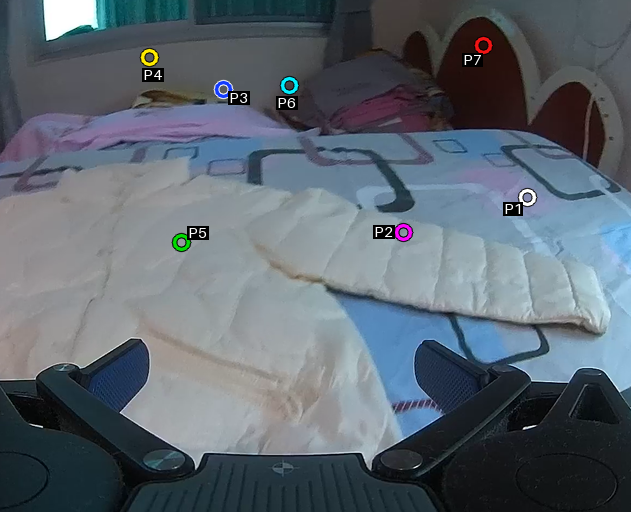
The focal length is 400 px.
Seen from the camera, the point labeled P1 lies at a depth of 66cm.
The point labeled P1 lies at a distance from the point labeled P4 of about 189cm.
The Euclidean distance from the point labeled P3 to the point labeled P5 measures 176cm.
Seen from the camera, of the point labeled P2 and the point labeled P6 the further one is the point labeled P6.
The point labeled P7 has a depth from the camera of 141cm.
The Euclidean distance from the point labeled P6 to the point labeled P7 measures 107cm.
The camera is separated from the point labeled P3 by 197cm.
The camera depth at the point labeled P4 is 177cm.
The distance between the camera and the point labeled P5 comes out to 46cm.
